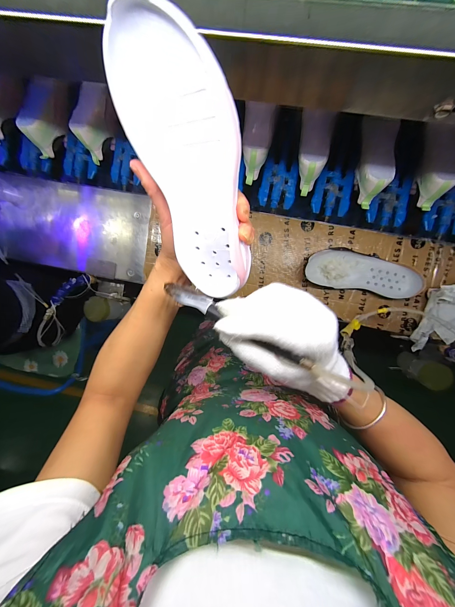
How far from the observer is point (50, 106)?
55.9 centimetres

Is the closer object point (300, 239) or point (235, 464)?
point (235, 464)

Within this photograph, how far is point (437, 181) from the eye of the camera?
49.8 cm

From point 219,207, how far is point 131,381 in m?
0.253

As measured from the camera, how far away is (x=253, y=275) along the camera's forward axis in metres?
0.614

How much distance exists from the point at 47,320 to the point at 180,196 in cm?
51.1

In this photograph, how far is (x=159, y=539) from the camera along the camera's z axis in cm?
14.4

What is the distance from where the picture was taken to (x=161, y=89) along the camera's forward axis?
0.570ft

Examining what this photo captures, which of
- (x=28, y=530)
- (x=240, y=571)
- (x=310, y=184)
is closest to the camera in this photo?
(x=240, y=571)

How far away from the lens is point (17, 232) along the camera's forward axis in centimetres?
65.7

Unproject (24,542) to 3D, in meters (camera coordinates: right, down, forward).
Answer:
(-0.144, 0.169, 0.165)

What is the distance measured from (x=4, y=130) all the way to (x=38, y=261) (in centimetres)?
33.5

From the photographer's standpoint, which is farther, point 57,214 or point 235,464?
point 57,214

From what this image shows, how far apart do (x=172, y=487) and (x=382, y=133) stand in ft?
2.373

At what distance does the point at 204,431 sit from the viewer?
211 millimetres

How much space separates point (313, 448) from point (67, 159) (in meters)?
0.847

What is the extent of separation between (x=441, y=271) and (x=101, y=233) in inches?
34.24

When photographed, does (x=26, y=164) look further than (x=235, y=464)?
Yes

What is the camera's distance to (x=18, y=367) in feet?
3.107

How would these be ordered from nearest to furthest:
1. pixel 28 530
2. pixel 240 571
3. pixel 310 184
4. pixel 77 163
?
pixel 240 571 < pixel 28 530 < pixel 310 184 < pixel 77 163

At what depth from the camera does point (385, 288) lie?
0.558 meters

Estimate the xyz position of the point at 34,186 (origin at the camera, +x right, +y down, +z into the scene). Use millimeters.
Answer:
(-517, -315, 626)

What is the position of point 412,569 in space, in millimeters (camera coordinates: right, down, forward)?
(116, 167, 146)
